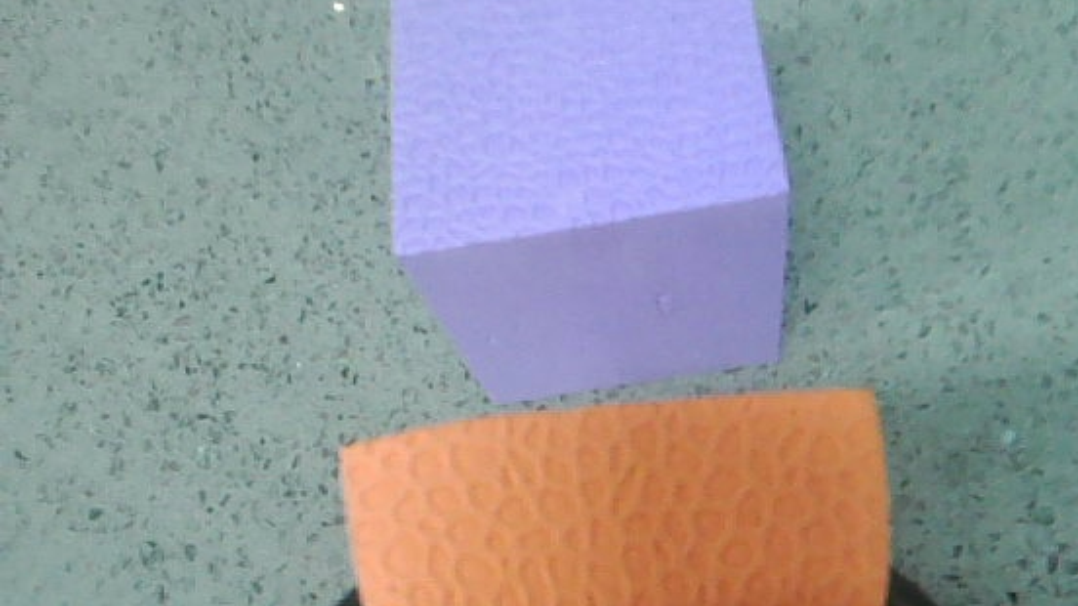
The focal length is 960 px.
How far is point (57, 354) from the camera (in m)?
0.218
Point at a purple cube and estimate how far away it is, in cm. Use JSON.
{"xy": [592, 188], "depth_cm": 14.4}
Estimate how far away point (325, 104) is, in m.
0.238
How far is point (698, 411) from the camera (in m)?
0.100
